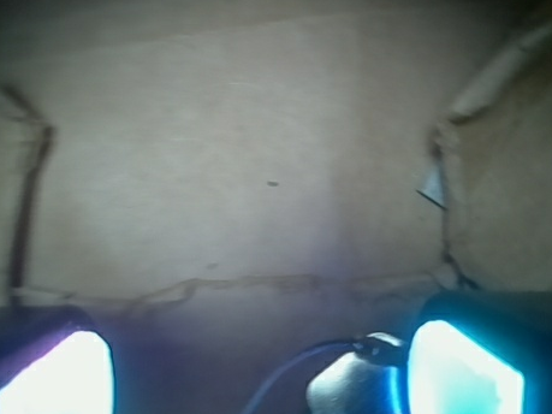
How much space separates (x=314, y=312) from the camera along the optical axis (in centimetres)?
9.5

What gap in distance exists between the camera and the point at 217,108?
0.10 meters

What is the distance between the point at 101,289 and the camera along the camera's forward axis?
0.09 meters

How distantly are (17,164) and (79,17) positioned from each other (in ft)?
0.13

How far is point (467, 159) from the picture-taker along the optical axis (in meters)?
0.09

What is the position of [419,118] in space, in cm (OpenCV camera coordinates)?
(3.5, -2.1, 9.7)

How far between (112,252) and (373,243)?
0.06 meters

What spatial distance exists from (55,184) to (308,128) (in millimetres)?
63

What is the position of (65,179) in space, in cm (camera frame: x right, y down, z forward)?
(-5.2, -0.7, 9.2)

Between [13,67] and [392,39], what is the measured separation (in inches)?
3.76

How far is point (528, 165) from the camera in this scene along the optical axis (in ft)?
0.31

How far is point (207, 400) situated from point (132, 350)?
21 mm

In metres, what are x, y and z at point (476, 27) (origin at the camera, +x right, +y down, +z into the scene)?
(0.050, -0.044, 0.097)

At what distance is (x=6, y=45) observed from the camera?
0.09m

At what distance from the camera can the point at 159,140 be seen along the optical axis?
95 millimetres

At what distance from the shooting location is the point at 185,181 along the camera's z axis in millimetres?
95

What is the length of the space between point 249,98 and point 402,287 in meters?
0.06

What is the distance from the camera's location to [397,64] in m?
0.10
